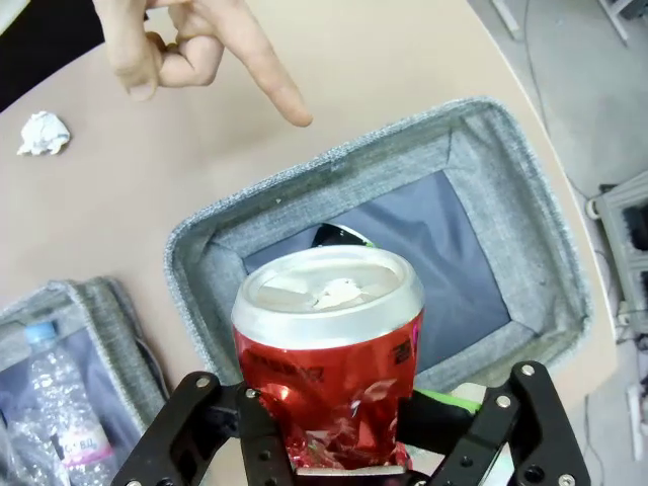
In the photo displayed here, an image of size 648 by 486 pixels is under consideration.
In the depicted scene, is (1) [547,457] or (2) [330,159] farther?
(2) [330,159]

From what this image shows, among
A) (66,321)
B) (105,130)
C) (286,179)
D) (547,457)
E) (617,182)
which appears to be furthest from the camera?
(617,182)

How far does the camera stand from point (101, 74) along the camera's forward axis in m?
0.329

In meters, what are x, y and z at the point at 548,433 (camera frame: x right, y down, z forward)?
(0.059, 0.050, 0.078)

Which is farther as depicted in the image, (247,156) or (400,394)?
(247,156)

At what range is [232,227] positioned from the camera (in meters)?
0.296

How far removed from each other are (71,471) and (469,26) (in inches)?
25.14

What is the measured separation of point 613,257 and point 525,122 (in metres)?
1.351

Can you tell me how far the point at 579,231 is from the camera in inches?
13.44

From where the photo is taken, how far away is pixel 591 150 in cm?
131.7

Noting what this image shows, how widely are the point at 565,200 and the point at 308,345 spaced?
0.372m

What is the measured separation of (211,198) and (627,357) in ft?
5.777

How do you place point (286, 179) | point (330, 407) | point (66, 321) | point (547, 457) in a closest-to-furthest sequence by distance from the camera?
point (547, 457) < point (330, 407) < point (286, 179) < point (66, 321)

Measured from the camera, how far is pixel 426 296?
0.317m

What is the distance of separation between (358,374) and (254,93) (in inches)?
12.32

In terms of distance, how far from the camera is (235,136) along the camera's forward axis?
1.079ft

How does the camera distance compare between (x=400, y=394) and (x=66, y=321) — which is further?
(x=66, y=321)

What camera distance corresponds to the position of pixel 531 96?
1.328 m

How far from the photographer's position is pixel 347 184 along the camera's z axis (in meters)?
0.312

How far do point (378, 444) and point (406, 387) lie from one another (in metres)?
0.020

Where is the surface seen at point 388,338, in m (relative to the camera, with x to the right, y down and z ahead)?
(0.016, 0.025, 0.098)

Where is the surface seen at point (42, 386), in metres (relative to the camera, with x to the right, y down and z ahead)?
(-0.269, 0.129, 0.252)

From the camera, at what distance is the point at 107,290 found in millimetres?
278
